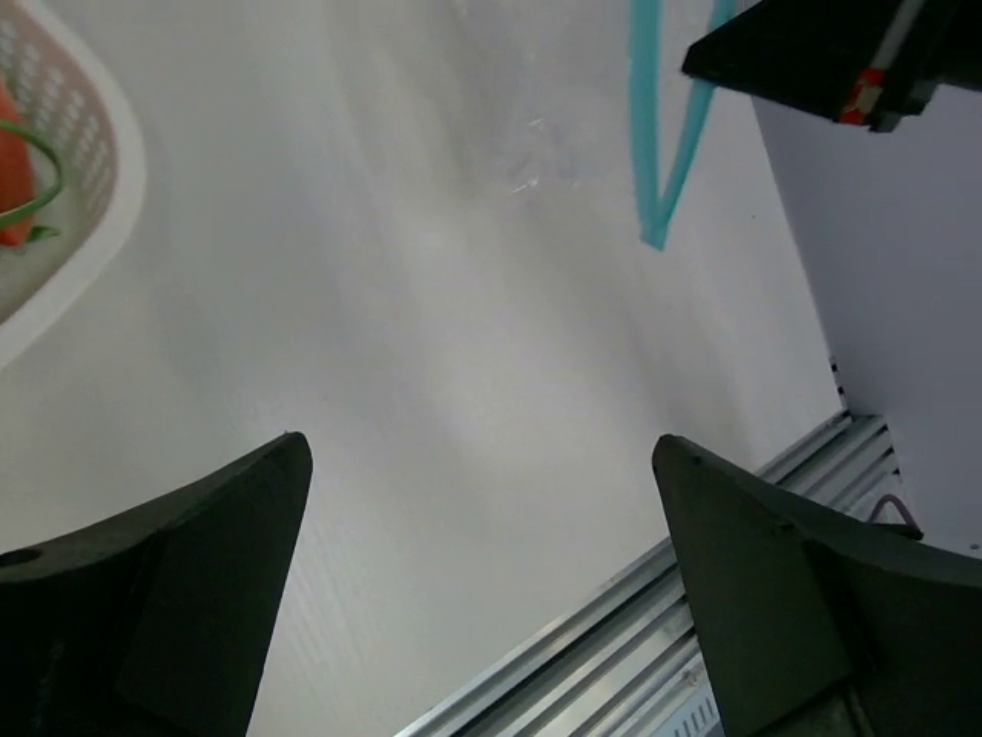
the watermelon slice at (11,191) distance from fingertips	26.5 centimetres
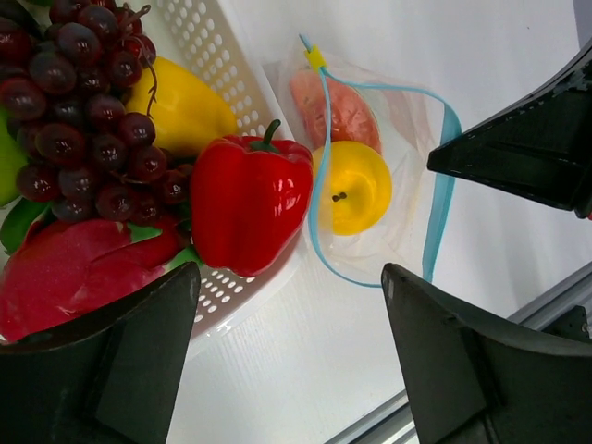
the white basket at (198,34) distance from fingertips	21.8 centimetres
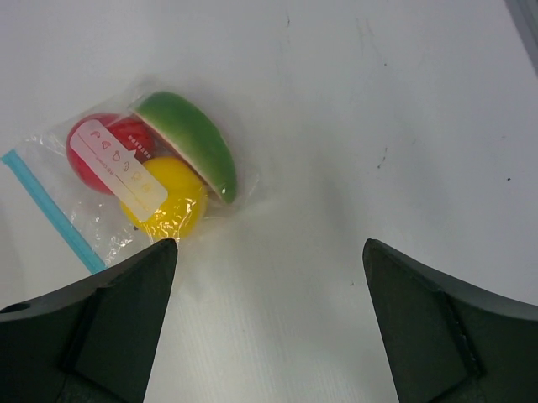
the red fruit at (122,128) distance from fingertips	21.7 centimetres
